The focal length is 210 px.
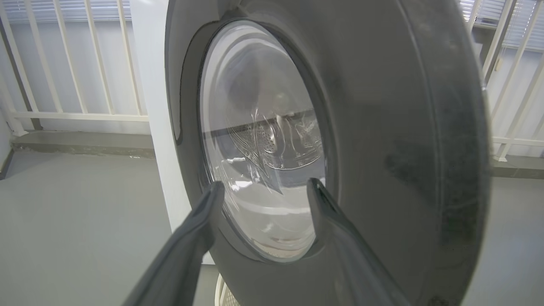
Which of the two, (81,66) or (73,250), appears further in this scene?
(81,66)

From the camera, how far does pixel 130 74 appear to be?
1203 millimetres

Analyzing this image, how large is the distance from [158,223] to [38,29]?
1.296 m

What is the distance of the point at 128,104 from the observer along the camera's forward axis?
50.61 inches

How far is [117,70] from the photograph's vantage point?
1194 mm

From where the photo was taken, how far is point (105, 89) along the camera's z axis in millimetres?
1217

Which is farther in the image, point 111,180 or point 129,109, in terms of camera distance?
point 129,109

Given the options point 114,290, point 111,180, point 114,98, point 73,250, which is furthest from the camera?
point 114,98

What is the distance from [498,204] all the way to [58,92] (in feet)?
8.191

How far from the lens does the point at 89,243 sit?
26.70 inches

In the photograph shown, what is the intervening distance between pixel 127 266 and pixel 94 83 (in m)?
1.141

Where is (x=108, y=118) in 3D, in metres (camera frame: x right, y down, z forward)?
(-1.018, -0.193, 1.303)

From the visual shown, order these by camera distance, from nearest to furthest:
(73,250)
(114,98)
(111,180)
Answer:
(73,250) → (111,180) → (114,98)

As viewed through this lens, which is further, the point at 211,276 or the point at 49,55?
the point at 49,55

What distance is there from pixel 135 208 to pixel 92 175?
1.455ft

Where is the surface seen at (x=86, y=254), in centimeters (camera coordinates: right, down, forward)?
(-58.0, 33.0, 64.2)

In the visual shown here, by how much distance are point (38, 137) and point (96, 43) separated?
0.821 m

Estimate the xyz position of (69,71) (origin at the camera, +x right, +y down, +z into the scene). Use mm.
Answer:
(-1169, -456, 1174)

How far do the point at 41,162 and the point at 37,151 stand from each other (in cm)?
23.0

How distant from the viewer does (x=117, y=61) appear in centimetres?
117.1

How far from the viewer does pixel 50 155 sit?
1.264m

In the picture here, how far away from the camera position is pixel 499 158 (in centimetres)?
128.6

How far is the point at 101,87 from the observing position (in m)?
1.232
